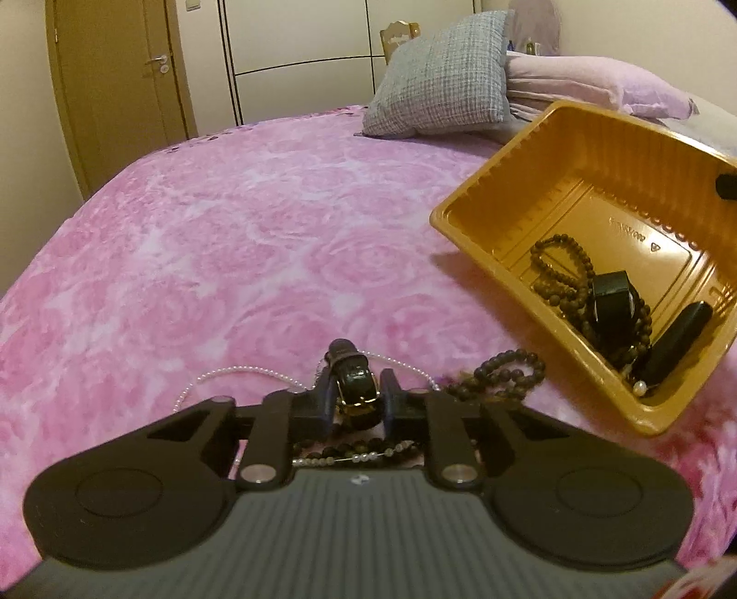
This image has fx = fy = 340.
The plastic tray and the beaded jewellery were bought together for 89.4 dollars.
Find the depth of the orange plastic tray near (566,184). I need it in centimeters.
29.8 cm or so.
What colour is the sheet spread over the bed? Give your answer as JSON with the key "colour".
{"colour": "pink"}
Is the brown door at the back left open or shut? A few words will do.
It is shut
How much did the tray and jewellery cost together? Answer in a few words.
89.4 dollars
Camera distance of the bed near (239,221)? I need it in centimeters.
43.5 cm.
How far is the bed near (239,221) away from the spot at (343,361)? I need it in centimeters.
They're about 36.0 cm apart.
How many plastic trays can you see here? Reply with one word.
One
In this picture, how far from the camera is the spot at (201,101)? I need it in centimeters.
Roughly 167.1 cm from the viewpoint.
